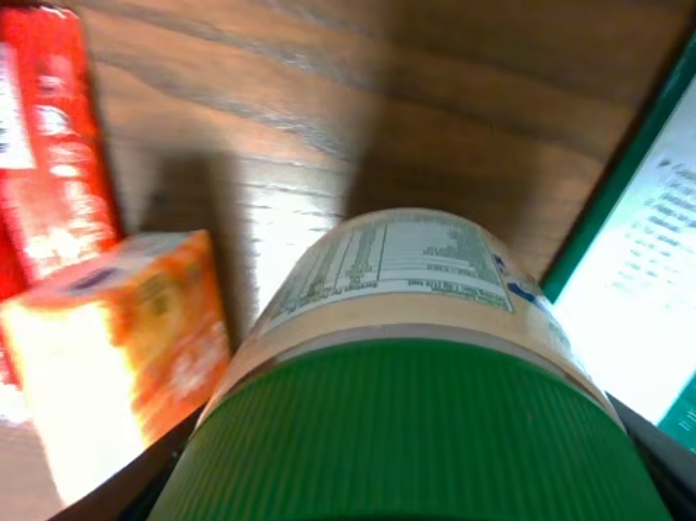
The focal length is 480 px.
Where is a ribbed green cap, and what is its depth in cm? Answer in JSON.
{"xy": [401, 431], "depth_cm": 5.3}
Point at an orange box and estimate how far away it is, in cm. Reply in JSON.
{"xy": [116, 342], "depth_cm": 10.6}
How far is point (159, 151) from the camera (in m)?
0.140
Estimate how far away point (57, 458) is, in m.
0.118
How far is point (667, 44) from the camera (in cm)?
12.4
